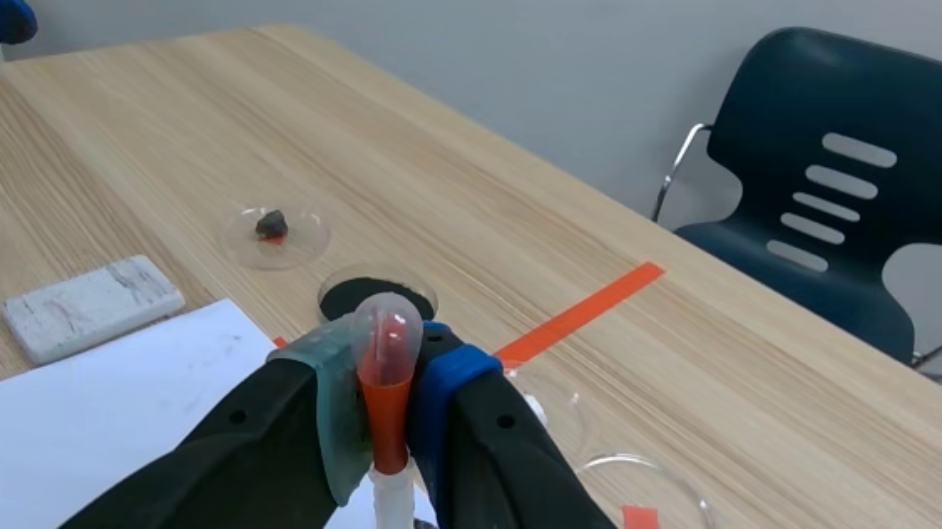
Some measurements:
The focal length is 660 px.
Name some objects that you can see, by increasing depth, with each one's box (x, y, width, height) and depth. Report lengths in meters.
- clear petri dish: [504, 362, 87, 103]; 0.451 m
- clear petri dish: [318, 263, 120, 57]; 0.511 m
- dark rock: [254, 209, 35, 32]; 0.544 m
- clear petri dish: [221, 201, 110, 69]; 0.564 m

